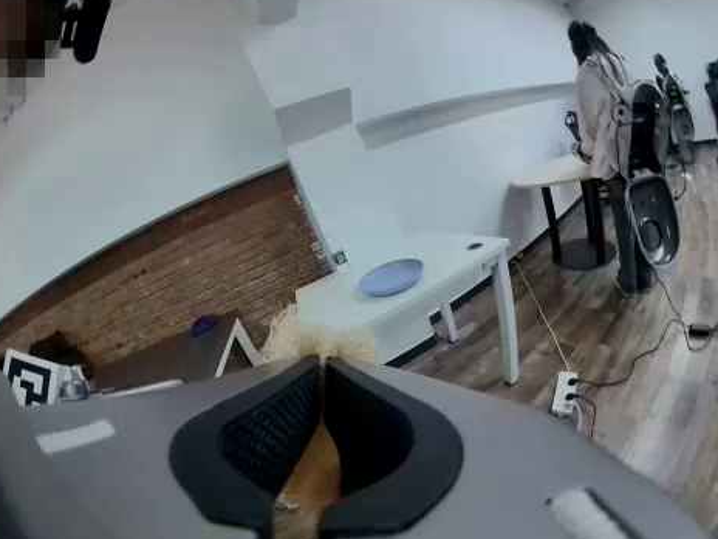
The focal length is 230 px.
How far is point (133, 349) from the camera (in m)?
1.192
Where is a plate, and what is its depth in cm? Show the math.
Location: (389, 276)
Opposite edges: (359, 289), (423, 268)
Apparent size = sqrt((423 - 359)^2 + (289 - 268)^2) = 67 px
Physical size: about 24.1 cm
Distance = focal length * physical size / apparent size = 230 * 24.1 / 67 = 82.7 cm
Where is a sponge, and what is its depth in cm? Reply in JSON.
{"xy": [307, 344], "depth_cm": 11.6}
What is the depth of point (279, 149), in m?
1.174
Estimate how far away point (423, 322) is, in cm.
138.8
